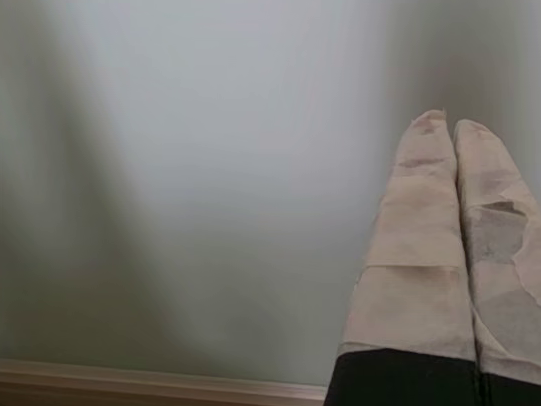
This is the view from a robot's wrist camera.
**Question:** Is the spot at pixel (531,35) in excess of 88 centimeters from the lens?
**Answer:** No

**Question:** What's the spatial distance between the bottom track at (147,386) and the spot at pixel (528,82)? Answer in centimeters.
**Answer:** Around 60 centimeters.

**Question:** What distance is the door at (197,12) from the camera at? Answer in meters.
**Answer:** 0.50 meters.

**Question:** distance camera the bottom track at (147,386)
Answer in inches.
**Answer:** Depth: 33 inches.

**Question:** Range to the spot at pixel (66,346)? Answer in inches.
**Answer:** Approximately 33 inches.

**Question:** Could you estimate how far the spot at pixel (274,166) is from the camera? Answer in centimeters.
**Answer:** Around 59 centimeters.

